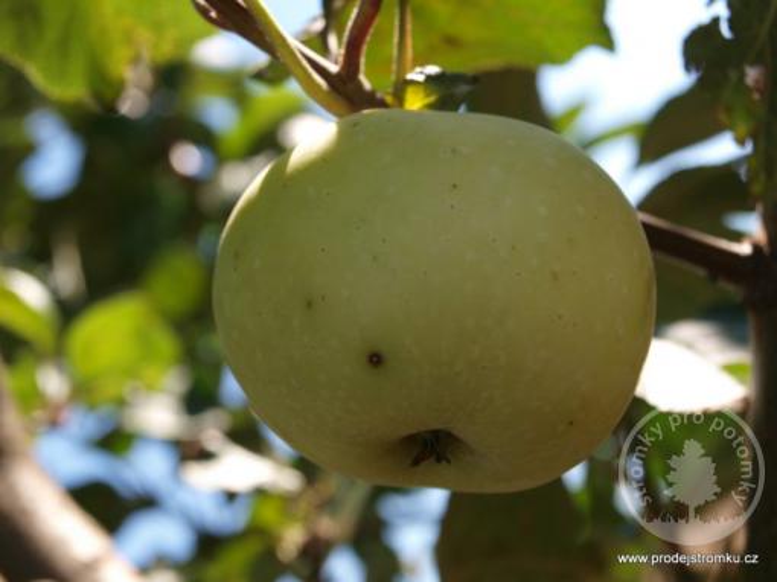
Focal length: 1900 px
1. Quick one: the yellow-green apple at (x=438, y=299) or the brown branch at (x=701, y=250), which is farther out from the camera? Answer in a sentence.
Of the brown branch at (x=701, y=250) and the yellow-green apple at (x=438, y=299), the one sitting further away is the brown branch.
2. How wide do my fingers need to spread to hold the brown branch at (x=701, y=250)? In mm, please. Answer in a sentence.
The span of the brown branch at (x=701, y=250) from edge to edge is 7 millimeters.
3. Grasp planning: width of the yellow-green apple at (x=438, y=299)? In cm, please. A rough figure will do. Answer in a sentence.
The real width of the yellow-green apple at (x=438, y=299) is roughly 7 centimeters.
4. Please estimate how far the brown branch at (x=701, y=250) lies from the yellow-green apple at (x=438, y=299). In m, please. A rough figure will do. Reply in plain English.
Straight-line distance, the brown branch at (x=701, y=250) to the yellow-green apple at (x=438, y=299): 0.10 meters.
